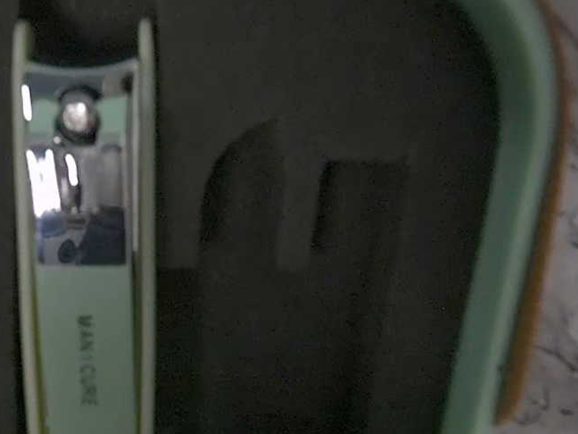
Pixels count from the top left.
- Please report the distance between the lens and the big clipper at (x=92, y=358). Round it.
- approx. 8 cm
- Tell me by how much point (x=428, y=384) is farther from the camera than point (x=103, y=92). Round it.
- approx. 2 cm
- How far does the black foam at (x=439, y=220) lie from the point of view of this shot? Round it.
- approx. 9 cm
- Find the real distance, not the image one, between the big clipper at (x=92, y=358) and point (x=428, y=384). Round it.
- approx. 5 cm
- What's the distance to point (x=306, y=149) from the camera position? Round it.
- approx. 9 cm
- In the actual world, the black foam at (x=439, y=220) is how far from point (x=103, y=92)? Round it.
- approx. 5 cm
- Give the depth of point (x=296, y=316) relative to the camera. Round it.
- approx. 10 cm
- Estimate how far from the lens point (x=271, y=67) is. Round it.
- approx. 8 cm
